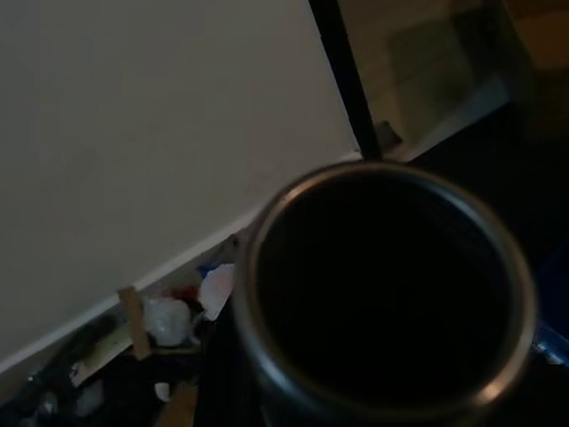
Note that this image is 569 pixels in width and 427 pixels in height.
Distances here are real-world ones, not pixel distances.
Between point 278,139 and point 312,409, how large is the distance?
23.58 inches

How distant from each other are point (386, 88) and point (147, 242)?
0.479m

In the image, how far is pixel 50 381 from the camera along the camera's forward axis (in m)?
0.699

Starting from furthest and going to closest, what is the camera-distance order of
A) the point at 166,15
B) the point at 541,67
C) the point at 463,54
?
the point at 463,54, the point at 541,67, the point at 166,15

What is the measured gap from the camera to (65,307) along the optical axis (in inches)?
28.00

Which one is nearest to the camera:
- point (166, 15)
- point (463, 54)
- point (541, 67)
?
point (166, 15)

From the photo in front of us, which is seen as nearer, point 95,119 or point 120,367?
point 95,119

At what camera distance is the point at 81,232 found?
2.024 ft

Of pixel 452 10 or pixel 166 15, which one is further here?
pixel 452 10

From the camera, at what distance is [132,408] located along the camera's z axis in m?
0.668

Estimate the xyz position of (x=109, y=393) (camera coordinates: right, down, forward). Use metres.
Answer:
(-0.229, 0.233, 0.667)

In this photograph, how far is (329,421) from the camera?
0.205 ft

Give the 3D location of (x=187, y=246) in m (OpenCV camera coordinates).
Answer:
(-0.141, 0.047, 0.730)

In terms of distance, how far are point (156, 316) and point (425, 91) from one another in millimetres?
558

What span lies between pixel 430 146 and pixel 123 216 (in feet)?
1.564

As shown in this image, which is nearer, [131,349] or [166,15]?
[166,15]

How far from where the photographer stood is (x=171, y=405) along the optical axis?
672 mm

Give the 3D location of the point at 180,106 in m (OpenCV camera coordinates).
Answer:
(-0.114, -0.116, 0.545)

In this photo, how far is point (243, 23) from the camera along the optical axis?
1.648ft

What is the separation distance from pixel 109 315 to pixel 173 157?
0.282 metres

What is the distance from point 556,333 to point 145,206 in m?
0.524

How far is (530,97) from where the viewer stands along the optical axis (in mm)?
668

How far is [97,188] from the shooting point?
576 mm
